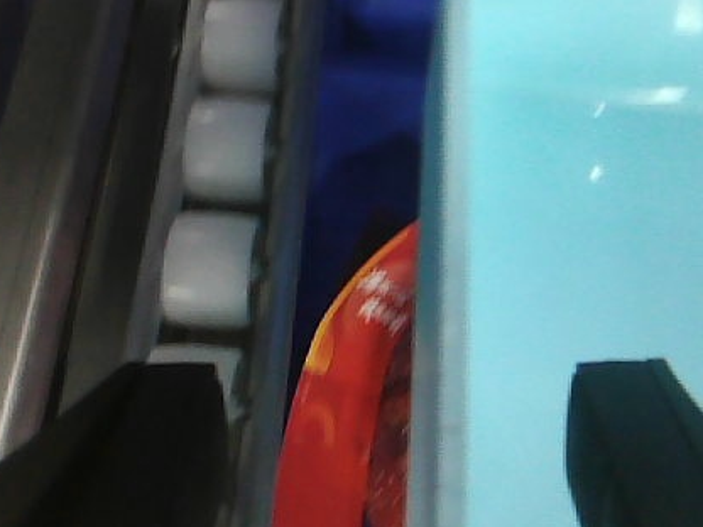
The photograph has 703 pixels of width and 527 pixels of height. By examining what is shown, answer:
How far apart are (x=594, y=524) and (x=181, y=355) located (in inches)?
6.25

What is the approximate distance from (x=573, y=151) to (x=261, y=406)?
11.4 cm

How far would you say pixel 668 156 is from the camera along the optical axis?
0.782ft

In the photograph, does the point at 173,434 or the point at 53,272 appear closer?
the point at 173,434

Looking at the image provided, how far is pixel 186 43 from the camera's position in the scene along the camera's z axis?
25.8cm

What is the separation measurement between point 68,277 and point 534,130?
0.161 m

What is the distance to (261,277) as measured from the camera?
23.5cm

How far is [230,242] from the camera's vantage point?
229mm

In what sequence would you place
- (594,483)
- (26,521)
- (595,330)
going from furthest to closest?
(595,330)
(594,483)
(26,521)

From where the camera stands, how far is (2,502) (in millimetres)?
83

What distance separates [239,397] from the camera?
0.230m

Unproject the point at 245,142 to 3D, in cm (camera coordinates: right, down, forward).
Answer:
(-3.0, -3.5, 23.9)

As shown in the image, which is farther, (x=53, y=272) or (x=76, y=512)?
(x=53, y=272)

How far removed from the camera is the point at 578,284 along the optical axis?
9.09 inches

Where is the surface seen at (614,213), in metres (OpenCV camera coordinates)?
(0.074, -0.014, 0.234)

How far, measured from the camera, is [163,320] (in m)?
0.231

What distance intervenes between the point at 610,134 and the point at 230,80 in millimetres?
115

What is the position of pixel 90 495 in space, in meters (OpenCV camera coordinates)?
(-0.026, 0.023, 0.089)

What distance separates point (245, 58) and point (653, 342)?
0.143 meters

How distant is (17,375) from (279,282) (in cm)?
8.7

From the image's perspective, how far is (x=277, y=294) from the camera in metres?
0.234

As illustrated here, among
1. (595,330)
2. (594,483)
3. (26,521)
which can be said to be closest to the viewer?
(26,521)

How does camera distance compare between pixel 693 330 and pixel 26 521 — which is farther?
pixel 693 330
